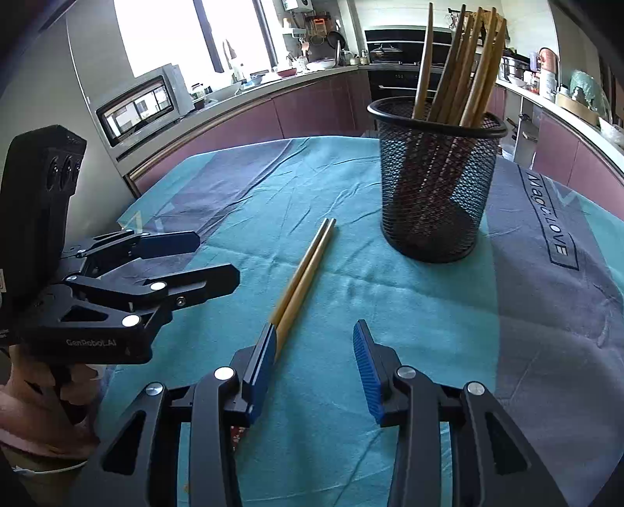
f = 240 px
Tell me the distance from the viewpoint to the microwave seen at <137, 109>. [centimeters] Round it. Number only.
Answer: 52
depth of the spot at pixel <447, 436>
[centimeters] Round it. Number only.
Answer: 8
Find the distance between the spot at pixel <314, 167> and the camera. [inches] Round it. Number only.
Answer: 11
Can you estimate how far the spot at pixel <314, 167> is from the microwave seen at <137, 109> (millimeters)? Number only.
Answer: 789
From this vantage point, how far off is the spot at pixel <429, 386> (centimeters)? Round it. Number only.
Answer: 7
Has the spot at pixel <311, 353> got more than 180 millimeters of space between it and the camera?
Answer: nope
